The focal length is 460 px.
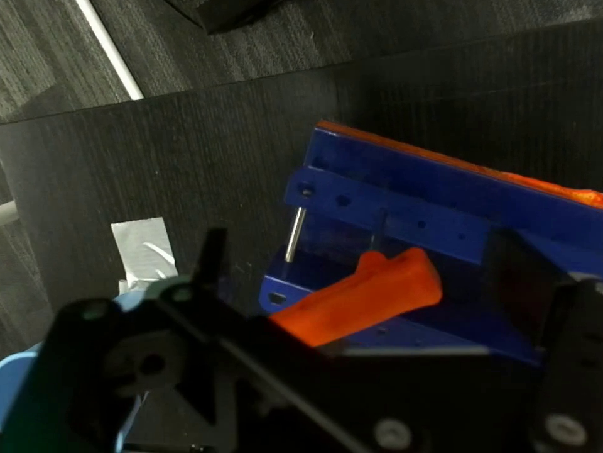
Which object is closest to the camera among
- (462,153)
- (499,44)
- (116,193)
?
(499,44)

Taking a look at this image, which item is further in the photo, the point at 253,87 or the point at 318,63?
the point at 318,63

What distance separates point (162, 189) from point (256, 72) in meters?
1.032

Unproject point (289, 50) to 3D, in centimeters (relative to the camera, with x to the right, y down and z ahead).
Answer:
(-3.5, -48.6, 127.3)

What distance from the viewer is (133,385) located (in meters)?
0.111

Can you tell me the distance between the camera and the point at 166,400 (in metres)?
0.428

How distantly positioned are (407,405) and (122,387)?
2.60 inches

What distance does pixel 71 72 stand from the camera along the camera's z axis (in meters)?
1.359

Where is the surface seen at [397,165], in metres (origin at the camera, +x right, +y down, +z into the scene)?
(0.054, -0.035, 0.265)

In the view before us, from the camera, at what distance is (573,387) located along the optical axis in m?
0.076

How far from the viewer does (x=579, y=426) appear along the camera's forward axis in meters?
0.068

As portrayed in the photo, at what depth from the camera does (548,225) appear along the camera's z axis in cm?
25.9

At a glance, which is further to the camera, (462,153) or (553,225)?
(462,153)

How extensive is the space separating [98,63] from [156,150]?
117.9 centimetres

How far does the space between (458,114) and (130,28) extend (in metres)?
1.272

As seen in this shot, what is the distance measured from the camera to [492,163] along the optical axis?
312 mm

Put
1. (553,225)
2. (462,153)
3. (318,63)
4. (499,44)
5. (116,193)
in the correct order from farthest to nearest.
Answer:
(318,63), (116,193), (462,153), (499,44), (553,225)

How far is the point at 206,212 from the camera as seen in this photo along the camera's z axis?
1.175 ft

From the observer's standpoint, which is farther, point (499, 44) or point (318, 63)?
point (318, 63)

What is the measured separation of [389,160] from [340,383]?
0.672 ft

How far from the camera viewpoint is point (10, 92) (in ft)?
4.647

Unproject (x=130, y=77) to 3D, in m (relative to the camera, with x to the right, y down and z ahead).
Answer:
(-0.503, -0.438, 1.341)

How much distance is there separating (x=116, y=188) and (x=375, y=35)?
1.039 m
